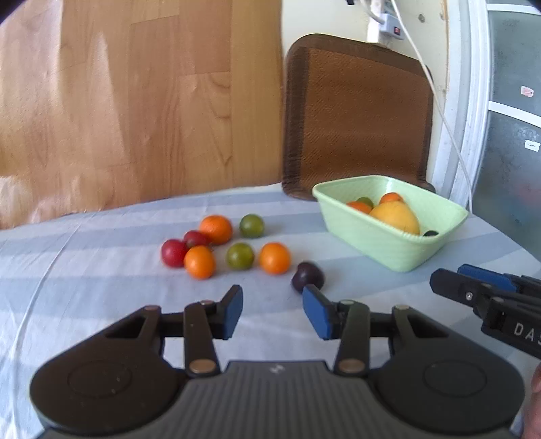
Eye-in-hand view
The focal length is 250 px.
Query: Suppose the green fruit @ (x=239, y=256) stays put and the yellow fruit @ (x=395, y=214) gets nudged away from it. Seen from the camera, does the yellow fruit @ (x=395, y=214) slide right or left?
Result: right
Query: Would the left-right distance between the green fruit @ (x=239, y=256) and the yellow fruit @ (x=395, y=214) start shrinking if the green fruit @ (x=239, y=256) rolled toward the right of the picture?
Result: yes
